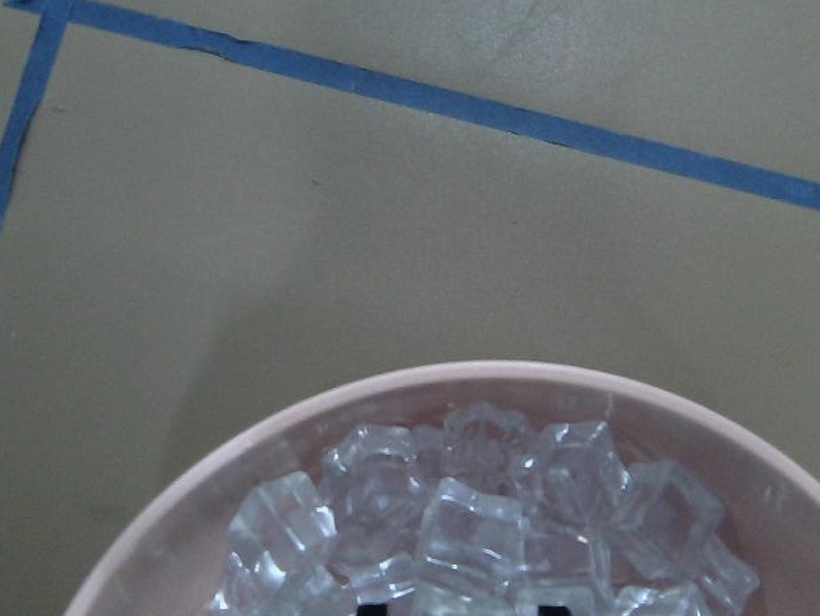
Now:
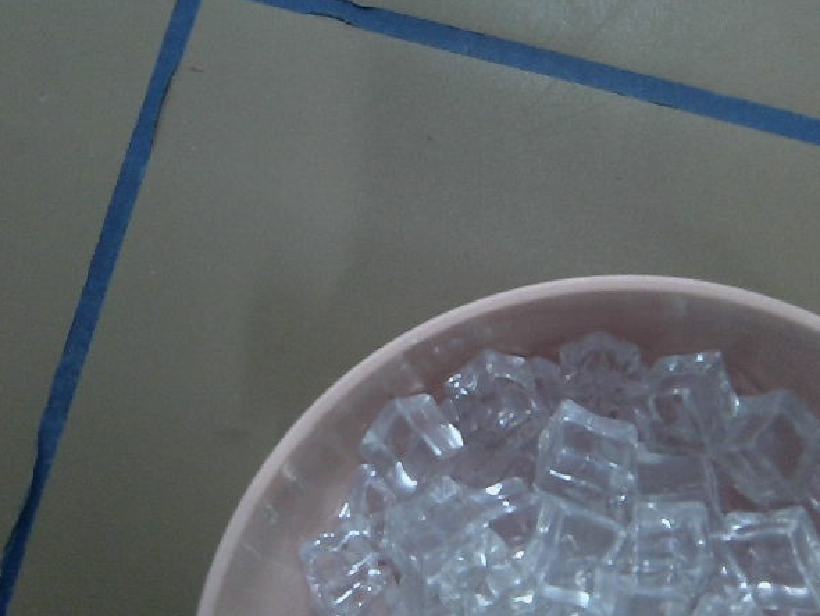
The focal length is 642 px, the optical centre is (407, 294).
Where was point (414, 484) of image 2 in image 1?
[284, 576]
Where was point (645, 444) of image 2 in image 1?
[531, 522]
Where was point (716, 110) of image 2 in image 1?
[613, 149]
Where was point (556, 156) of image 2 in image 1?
[449, 200]
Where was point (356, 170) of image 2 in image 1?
[236, 217]
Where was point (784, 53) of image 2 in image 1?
[681, 89]
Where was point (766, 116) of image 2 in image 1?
[664, 155]
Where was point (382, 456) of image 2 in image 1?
[251, 545]
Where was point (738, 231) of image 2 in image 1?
[638, 275]
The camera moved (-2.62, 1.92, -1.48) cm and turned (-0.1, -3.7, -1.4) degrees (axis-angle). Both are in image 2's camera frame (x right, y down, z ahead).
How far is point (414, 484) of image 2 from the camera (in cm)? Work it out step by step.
In image 1: (284, 576)
Lens distortion: small
Corrected for the turn = (284, 576) rotated by (0.1, 3.7, 1.4) degrees = (320, 569)
Parallax in x = 320 - 414 = -94 px
Pixels from centre = 320 - 407 = -87 px
Depth = (focal length * move right - pixels from centre * move ahead) / parallax = (642 * (-2.62) - (-87) * (-1.48)) / (-94) = (-1682.04 - 128.76) / (-94) = -1810.8 / (-94) = 19.3 cm
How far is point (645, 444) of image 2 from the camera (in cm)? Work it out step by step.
In image 1: (531, 522)
Lens distortion: small
Corrected for the turn = (531, 522) rotated by (0.1, 3.7, 1.4) degrees = (569, 528)
Parallax in y = 528 - 444 = 84 px
Pixels from centre = 528 - 294 = 234 px
Depth = (focal length * move down - pixels from centre * move ahead) / parallax = (642 * 1.92 - 234 * (-1.48)) / 84 = (1232.64 - (-346.32)) / 84 = 1578.96 / 84 = 18.8 cm
